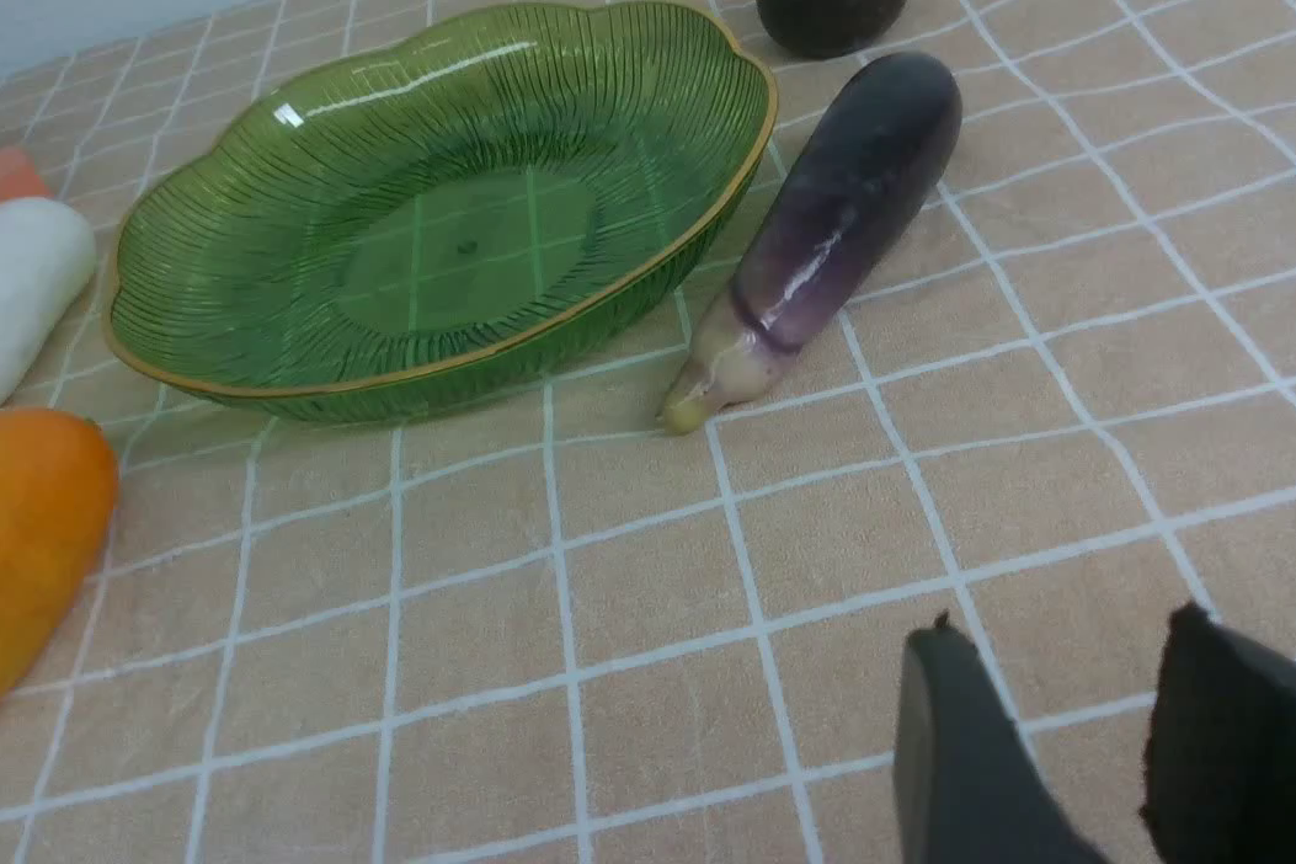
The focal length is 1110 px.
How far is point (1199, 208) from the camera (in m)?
0.35
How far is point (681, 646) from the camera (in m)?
0.28
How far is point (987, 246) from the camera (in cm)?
36.2
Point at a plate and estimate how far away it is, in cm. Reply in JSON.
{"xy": [460, 201], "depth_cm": 47.1}
